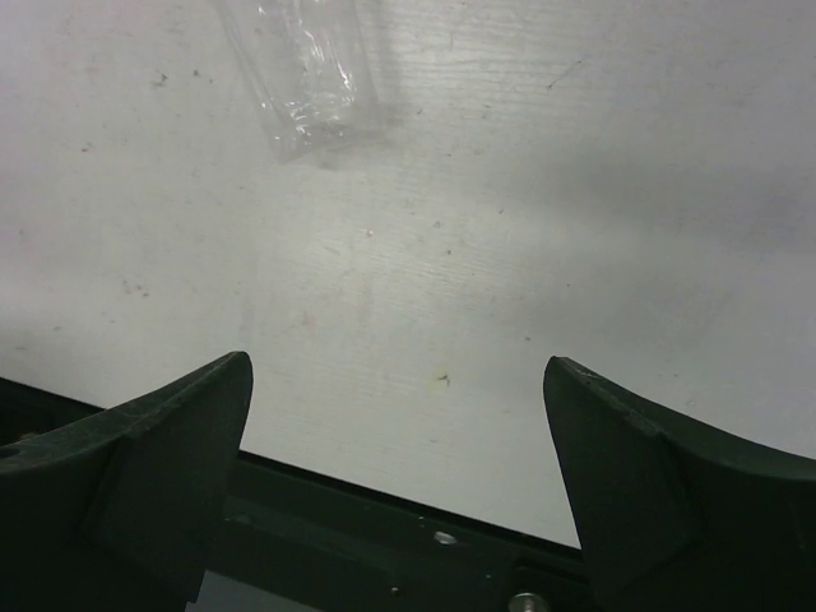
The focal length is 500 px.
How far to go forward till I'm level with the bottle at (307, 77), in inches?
Moving straight along its axis, the tool tip reaches the level of the bottle at (307, 77) after 8.2 inches.
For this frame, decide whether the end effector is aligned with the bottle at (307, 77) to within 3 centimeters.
No
